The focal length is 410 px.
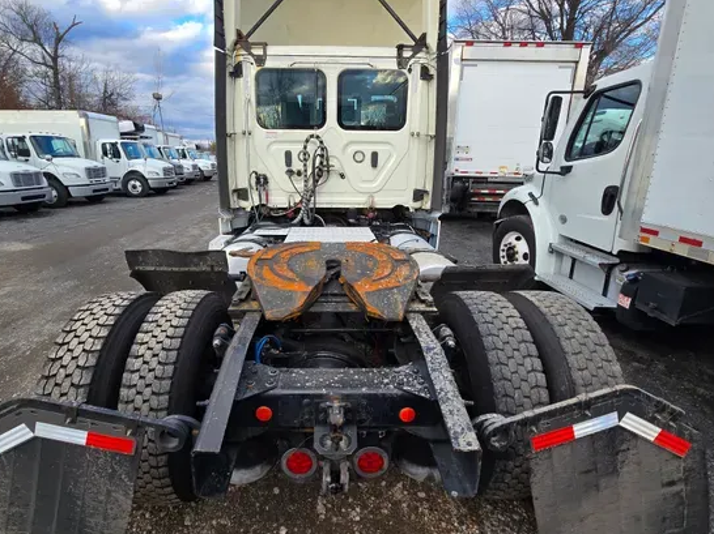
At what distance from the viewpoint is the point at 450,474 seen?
1543mm

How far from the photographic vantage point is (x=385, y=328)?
88.4 inches

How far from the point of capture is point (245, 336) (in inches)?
73.8

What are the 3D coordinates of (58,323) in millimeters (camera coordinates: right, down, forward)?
(-3272, 612, 4376)

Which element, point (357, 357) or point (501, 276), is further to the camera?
point (501, 276)

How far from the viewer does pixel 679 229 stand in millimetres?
3174

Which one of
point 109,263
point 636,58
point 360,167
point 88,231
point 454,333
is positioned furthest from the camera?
point 636,58

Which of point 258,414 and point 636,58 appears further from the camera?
point 636,58

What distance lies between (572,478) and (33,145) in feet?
56.2

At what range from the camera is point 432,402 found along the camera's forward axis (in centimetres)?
161

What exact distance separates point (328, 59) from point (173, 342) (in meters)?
3.40

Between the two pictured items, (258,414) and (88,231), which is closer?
(258,414)

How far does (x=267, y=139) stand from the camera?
14.1 ft

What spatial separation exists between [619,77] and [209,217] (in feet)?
34.7

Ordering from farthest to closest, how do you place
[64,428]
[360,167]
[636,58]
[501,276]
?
1. [636,58]
2. [360,167]
3. [501,276]
4. [64,428]

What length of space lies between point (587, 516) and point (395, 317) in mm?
1017

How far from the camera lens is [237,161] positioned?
434 centimetres

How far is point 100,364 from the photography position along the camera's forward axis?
1793 mm

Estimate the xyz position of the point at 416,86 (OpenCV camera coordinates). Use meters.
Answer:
(0.62, -1.90, 4.24)

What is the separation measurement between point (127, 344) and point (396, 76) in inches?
144

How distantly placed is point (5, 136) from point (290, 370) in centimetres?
1588

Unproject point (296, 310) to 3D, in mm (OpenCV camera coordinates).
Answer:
(-306, 212, 2045)

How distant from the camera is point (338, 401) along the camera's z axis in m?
1.54
